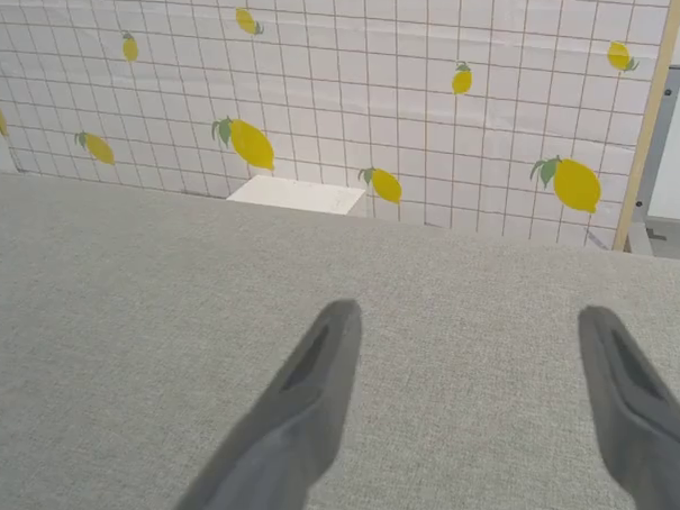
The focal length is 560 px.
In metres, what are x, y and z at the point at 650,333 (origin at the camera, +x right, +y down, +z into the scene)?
(0.192, 0.049, 0.315)

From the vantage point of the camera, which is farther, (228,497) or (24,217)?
(24,217)

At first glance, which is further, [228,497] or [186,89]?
[186,89]

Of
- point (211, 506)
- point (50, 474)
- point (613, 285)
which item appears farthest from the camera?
point (613, 285)

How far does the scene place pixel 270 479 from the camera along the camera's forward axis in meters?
0.075

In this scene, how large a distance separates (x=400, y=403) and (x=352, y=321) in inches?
7.49

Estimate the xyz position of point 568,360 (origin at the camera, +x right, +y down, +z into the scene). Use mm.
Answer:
(130, 61, 298)

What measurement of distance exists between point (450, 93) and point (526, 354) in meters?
0.644

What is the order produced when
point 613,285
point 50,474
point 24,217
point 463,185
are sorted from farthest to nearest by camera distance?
1. point 463,185
2. point 24,217
3. point 613,285
4. point 50,474

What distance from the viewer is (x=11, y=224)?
498mm

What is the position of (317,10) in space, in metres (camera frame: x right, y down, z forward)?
(-0.031, -0.376, 0.881)

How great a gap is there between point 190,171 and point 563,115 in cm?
70.5

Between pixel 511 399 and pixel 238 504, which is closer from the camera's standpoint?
pixel 238 504

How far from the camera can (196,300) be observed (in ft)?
1.240

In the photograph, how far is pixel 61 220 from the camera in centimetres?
49.8

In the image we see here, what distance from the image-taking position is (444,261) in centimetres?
40.3

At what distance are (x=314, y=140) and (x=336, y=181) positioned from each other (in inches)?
3.20

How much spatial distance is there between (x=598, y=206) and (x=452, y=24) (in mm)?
371

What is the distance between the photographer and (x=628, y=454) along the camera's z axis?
75 mm

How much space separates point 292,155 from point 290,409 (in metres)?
0.973

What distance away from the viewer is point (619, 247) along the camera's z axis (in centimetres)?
87.0

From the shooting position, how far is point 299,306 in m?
0.363

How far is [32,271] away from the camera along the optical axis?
0.424m
